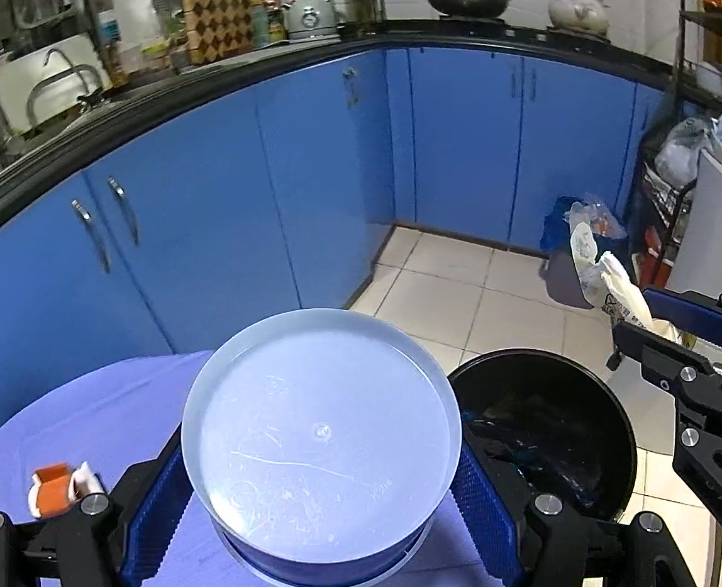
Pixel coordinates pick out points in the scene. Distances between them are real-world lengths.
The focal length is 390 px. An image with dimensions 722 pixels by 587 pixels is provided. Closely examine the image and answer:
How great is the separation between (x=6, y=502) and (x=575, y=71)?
1.487 meters

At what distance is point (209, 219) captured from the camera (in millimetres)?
629

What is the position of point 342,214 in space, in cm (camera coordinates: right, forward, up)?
(-5.0, 108.0, 22.3)

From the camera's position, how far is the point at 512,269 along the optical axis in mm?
1364

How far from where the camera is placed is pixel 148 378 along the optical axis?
30.0 centimetres

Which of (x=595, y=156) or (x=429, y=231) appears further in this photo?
(x=429, y=231)

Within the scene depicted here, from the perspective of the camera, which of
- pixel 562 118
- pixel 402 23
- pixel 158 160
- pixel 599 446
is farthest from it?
pixel 402 23

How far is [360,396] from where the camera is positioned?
9.5 cm

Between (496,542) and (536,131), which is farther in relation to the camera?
(536,131)

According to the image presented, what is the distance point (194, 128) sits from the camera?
0.545 metres

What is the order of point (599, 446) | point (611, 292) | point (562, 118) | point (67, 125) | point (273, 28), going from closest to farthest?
point (611, 292)
point (599, 446)
point (67, 125)
point (562, 118)
point (273, 28)

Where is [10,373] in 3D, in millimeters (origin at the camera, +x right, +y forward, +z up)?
(-429, 325, -87)

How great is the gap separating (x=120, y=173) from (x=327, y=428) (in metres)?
0.516

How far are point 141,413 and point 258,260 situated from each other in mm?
544

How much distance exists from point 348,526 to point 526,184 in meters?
1.370

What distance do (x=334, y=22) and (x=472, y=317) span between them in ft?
3.880

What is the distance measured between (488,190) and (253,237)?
91.9 cm

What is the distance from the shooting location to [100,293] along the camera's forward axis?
450 millimetres

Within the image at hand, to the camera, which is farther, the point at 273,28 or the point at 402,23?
the point at 402,23

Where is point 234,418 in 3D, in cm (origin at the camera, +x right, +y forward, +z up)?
(-3.1, 8.7, -3.0)

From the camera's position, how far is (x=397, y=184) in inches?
57.96

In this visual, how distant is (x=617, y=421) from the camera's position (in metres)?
0.313

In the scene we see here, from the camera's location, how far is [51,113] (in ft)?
2.020
